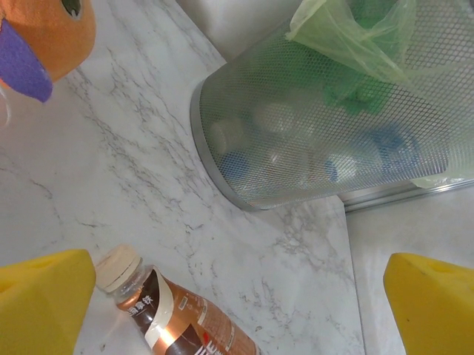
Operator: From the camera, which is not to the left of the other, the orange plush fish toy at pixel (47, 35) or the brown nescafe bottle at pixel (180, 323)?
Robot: the brown nescafe bottle
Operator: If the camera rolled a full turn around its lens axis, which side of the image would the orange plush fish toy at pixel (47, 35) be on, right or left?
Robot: left
